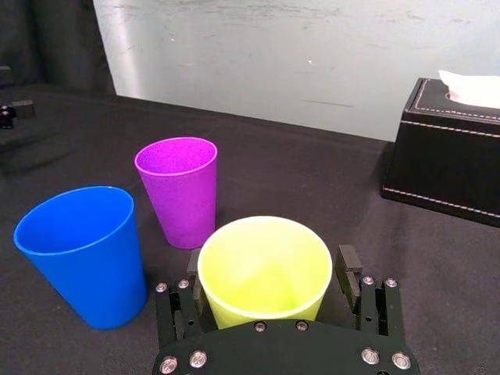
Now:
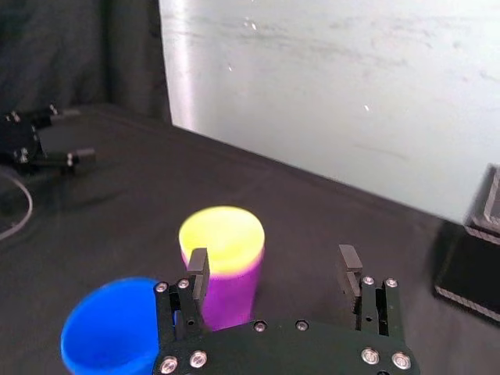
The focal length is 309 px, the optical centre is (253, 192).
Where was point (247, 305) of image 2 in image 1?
[207, 215]
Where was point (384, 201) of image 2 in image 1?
[333, 133]
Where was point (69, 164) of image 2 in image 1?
[5, 114]
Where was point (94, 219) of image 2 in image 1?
[41, 178]
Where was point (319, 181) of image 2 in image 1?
[270, 125]
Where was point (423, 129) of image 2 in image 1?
[363, 75]
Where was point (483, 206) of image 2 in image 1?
[412, 102]
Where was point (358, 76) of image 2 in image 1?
[297, 30]
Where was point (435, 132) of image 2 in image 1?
[374, 76]
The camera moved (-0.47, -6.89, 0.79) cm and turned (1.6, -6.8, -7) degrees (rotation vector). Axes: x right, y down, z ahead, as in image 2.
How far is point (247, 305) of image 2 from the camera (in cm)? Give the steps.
Match in image 1: (207, 215)
Lens distortion: small
With the camera's turn undone = (207, 215) rotated by (-1.6, 6.8, 7) degrees = (241, 220)
Shift in y = 220 - 305 = -85 px
Pixels from centre = 220 - 192 = 28 px
Depth = (focal length * move down - pixels from centre * move ahead) / shift = (309 * (-6.89) - 28 * 0.79) / (-85) = (-2129.01 - 22.12) / (-85) = -2151.13 / (-85) = 25.3 cm
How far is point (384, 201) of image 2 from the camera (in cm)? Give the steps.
Match in image 1: (333, 133)
Lens distortion: small
With the camera's turn undone = (333, 133) rotated by (-1.6, 6.8, 7) degrees = (379, 153)
Shift in y = 153 - 201 = -48 px
Pixels from centre = 153 - 192 = -39 px
Depth = (focal length * move down - pixels from centre * move ahead) / shift = (309 * (-6.89) - (-39) * 0.79) / (-48) = (-2129.01 - (-30.81)) / (-48) = -2098.2 / (-48) = 43.7 cm
